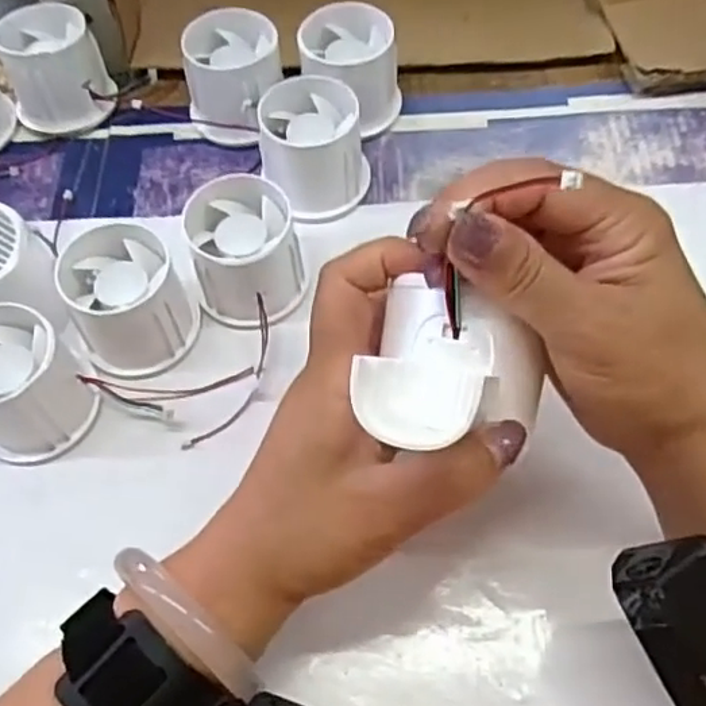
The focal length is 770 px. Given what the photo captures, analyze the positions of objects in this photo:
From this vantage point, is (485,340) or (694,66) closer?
(485,340)

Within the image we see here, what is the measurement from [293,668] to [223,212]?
206 mm

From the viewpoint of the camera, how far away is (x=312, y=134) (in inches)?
15.49

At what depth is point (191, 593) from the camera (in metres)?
0.25

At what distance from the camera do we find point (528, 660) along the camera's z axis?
0.979 ft

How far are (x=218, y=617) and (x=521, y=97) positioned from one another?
0.34 meters

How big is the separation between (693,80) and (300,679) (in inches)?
14.74

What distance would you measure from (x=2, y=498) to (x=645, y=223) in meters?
0.32

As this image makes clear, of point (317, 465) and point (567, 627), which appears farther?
point (567, 627)

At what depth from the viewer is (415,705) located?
0.29 meters

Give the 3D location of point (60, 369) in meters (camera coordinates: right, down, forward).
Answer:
(-0.125, 0.007, 0.327)

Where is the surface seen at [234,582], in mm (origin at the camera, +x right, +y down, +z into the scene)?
(-39, 76, 252)

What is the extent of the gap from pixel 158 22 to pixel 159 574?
0.36m

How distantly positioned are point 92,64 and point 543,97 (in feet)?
0.85

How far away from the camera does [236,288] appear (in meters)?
0.36

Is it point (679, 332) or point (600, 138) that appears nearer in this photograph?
point (679, 332)

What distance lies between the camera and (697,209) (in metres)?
0.40

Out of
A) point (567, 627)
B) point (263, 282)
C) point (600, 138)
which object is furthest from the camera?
point (600, 138)

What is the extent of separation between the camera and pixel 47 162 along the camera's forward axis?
17.28 inches

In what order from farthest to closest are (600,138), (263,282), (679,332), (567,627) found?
(600,138) > (263,282) > (567,627) > (679,332)

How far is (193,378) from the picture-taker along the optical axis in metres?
0.36

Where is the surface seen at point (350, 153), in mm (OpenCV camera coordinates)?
(-1, -101, 389)

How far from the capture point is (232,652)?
25.2cm
